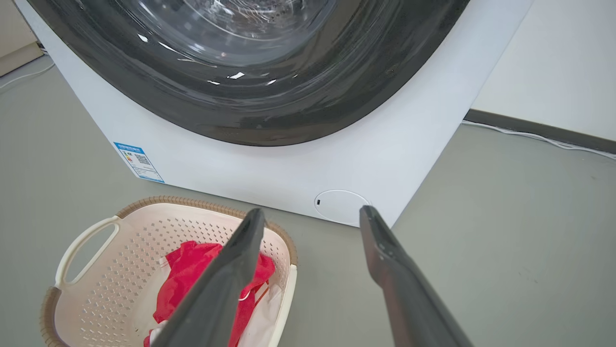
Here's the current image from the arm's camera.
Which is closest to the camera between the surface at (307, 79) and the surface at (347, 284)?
surface at (307, 79)
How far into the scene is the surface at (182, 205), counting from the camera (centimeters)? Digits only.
40.1
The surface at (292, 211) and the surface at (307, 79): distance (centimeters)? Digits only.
32.5
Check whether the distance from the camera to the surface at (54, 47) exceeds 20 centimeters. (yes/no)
Yes
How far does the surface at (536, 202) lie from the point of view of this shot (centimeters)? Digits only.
56.9
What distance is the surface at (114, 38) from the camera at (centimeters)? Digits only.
28.2
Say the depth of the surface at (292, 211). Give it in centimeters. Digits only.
52.6
